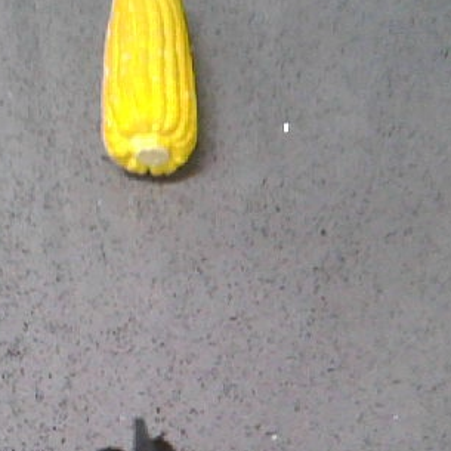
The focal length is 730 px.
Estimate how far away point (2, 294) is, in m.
0.355
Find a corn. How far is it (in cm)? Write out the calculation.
Position in the image: (150, 101)
Edge pixels: (104, 70), (192, 70)
Apparent span = 192 - 104 = 88 px
Physical span: about 4.8 cm
Distance = focal length * physical span / apparent span = 730 * 4.8 / 88 = 39.8 cm
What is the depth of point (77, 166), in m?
0.405
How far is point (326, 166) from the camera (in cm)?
40.3
